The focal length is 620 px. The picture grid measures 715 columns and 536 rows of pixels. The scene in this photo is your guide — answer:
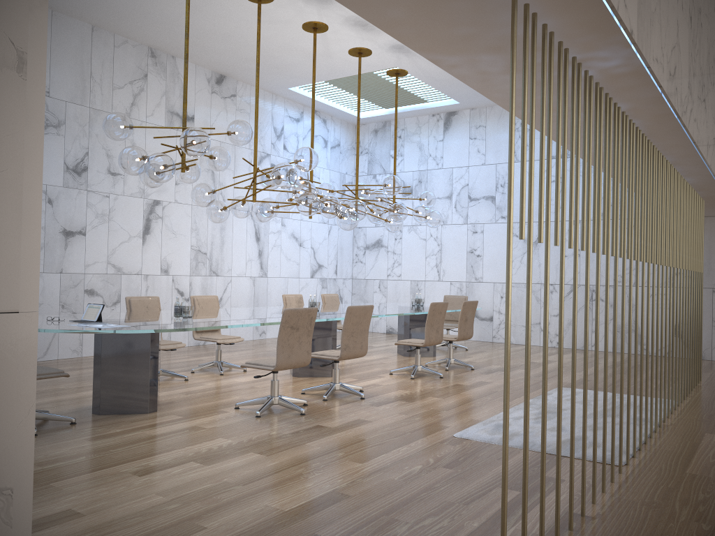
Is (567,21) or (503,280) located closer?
(567,21)

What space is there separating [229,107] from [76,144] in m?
3.28

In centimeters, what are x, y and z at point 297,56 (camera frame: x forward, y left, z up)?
(1044, 101, 357)

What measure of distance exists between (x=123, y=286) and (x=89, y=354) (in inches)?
46.0

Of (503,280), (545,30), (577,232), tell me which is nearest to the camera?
(545,30)

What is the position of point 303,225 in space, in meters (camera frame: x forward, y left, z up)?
(13.49, 1.18, 0.94)

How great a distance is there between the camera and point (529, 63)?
11.2 ft

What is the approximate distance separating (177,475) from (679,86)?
14.3ft

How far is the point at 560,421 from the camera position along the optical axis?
303 cm

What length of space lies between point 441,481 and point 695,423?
3194 millimetres

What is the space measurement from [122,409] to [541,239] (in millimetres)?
4332

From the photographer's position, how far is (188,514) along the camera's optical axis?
3.32 metres

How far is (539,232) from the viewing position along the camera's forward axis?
277 centimetres

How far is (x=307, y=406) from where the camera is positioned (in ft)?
20.1

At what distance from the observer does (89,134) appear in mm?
9309

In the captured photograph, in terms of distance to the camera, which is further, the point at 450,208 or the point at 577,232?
the point at 450,208

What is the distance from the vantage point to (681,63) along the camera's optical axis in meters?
4.45

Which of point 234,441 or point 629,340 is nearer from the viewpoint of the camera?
point 629,340

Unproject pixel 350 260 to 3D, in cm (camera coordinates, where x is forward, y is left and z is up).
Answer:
(1497, 18, 18)

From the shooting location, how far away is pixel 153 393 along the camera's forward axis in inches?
225

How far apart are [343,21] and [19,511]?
30.2ft

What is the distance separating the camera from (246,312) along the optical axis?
7.54m

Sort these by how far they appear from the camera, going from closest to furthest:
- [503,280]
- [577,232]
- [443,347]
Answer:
[577,232]
[443,347]
[503,280]
